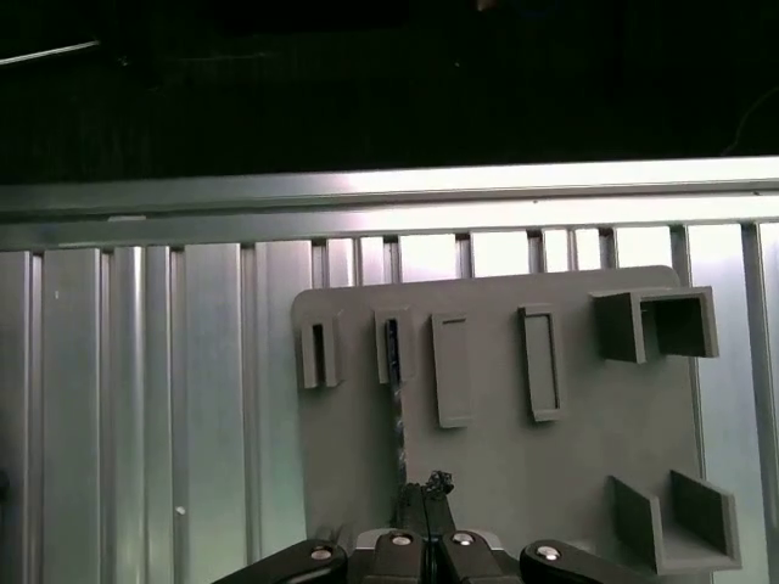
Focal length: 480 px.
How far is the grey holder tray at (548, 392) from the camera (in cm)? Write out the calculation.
Actual span ≈ 20.7 cm
Opposite edges: (303, 450), (693, 423)
Span in the image = √((693 - 303)² + (450 - 423)²) = 391 px
Depth = focal length × actual span / span in the image = 480 × 20.7 / 391 = 25.4 cm
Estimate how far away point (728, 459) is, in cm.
25.8
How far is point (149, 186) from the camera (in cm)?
26.6
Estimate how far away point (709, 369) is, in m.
0.260
